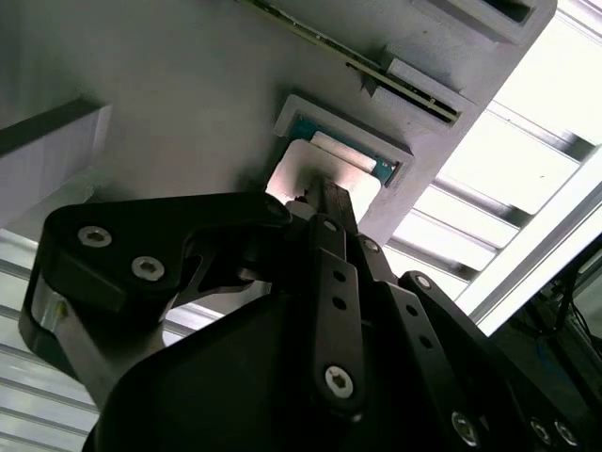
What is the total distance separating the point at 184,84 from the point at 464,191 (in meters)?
0.137

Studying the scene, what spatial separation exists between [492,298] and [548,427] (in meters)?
0.145

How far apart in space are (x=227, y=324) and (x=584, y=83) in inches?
6.71

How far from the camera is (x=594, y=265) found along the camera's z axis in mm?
1050

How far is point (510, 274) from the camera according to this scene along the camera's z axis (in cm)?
20.4

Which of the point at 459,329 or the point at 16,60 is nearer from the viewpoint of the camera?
the point at 459,329

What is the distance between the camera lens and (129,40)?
146 millimetres

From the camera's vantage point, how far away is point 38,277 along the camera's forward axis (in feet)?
0.246

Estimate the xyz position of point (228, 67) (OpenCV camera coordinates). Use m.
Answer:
(-0.029, -0.063, 0.150)

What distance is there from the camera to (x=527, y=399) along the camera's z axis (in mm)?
85

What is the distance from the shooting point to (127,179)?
0.177 metres

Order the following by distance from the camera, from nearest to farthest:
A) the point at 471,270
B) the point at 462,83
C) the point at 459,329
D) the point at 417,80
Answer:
the point at 459,329 < the point at 417,80 < the point at 462,83 < the point at 471,270

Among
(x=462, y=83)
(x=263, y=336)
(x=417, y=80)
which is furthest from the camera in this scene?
(x=462, y=83)

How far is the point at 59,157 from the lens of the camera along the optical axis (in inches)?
5.52

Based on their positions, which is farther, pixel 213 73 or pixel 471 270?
pixel 471 270

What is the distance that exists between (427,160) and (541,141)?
0.052 m

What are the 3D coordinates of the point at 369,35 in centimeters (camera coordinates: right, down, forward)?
(2.6, -7.1, 14.1)

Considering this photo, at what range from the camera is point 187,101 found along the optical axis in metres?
0.157

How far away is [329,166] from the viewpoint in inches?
6.03

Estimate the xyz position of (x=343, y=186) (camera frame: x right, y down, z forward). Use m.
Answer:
(0.019, -0.015, 0.157)

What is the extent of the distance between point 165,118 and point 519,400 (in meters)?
0.159

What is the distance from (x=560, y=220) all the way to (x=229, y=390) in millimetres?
190

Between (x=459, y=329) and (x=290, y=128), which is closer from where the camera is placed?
(x=459, y=329)
